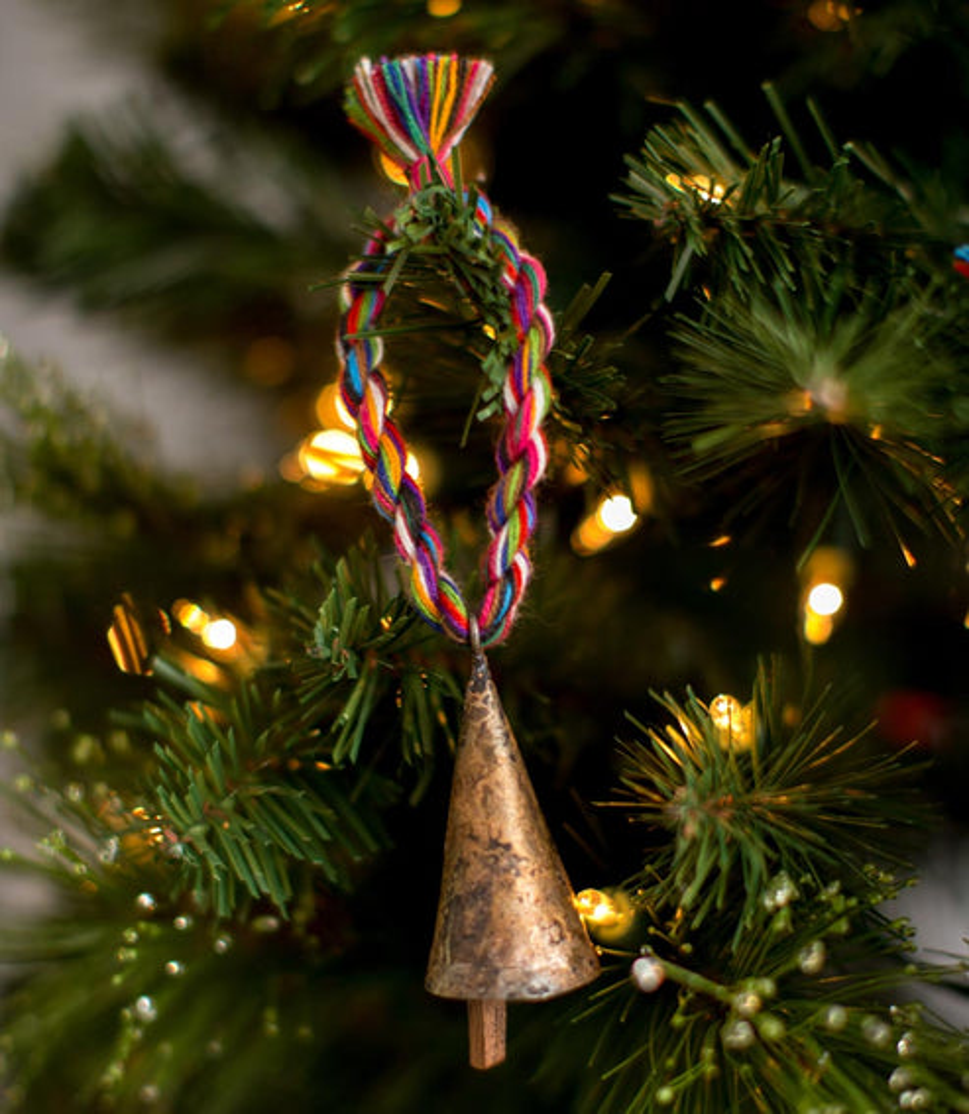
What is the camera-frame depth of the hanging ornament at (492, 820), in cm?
26.9
